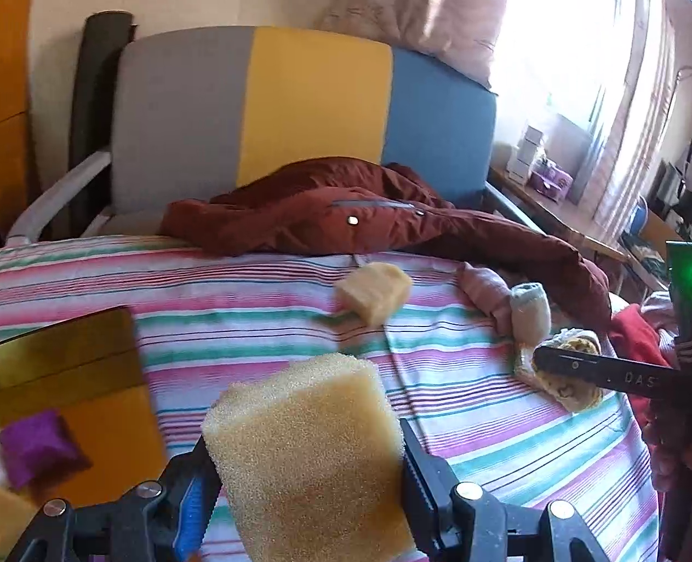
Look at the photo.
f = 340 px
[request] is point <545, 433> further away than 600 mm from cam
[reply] No.
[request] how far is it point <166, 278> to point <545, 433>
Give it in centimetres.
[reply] 43.5 cm.
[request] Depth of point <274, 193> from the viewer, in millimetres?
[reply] 480 mm.
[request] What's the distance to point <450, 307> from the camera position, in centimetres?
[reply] 39.7 cm.
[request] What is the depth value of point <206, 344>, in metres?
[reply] 0.271 m.
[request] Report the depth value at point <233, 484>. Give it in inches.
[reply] 2.9 in.
